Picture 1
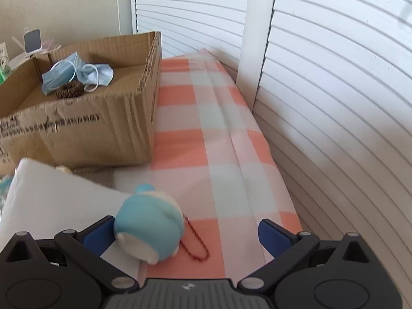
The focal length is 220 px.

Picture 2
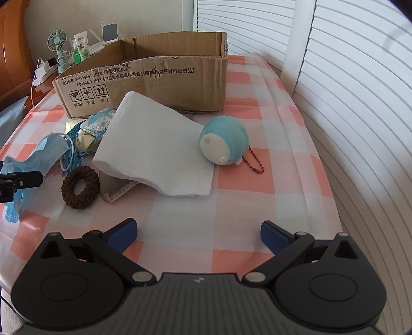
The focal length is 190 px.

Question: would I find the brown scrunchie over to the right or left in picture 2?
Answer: left

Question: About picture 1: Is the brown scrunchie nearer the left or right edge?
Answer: left

